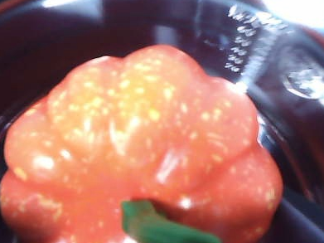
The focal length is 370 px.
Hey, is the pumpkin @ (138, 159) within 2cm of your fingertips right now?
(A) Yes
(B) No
B
